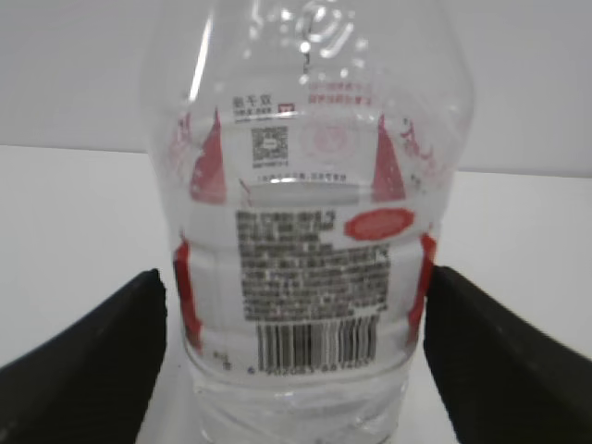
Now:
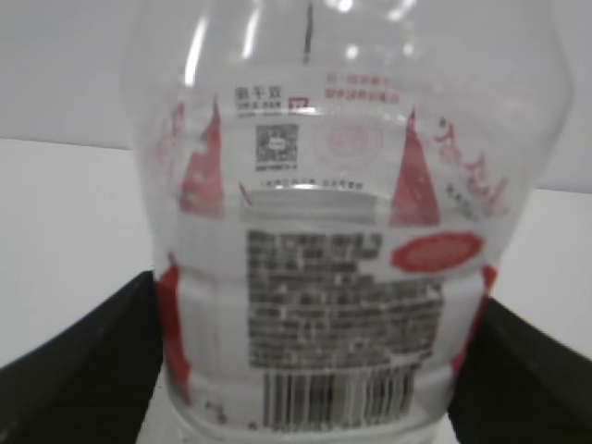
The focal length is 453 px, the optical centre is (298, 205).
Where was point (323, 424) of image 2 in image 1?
[306, 367]
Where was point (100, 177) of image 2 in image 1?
[119, 180]
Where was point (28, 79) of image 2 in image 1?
[49, 91]
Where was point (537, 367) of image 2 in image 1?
on the gripper
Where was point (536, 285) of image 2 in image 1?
[526, 266]
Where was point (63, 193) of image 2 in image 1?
[86, 196]
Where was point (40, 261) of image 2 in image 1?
[69, 258]
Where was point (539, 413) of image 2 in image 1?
on the gripper
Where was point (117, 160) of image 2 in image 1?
[135, 164]
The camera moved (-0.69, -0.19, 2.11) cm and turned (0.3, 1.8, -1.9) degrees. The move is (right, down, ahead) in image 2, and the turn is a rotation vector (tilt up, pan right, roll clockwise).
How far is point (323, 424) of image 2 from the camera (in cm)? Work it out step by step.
Same point in image 1: (306, 367)
Lens distortion: small
Without the rotation = (306, 367) rotated by (-0.3, -1.8, 1.9) degrees = (286, 370)
Disparity in y = 370 − 424 = -54 px
Pixels from centre = 370 − 205 = 165 px
Depth = (focal length × move down − pixels from centre × move ahead) / disparity = (453 × (-0.19) − 165 × 2.11) / (-54) = (-86.07 − 348.15) / (-54) = -434.22 / (-54) = 8.0 cm
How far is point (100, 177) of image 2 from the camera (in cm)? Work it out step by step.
Same point in image 1: (119, 180)
Lens distortion: small
Without the rotation = (119, 180) rotated by (-0.3, -1.8, 1.9) degrees = (103, 176)
Disparity in x = 103 − 100 = 3 px, too small to triangulate
Estimated depth ≈ 33.3 cm
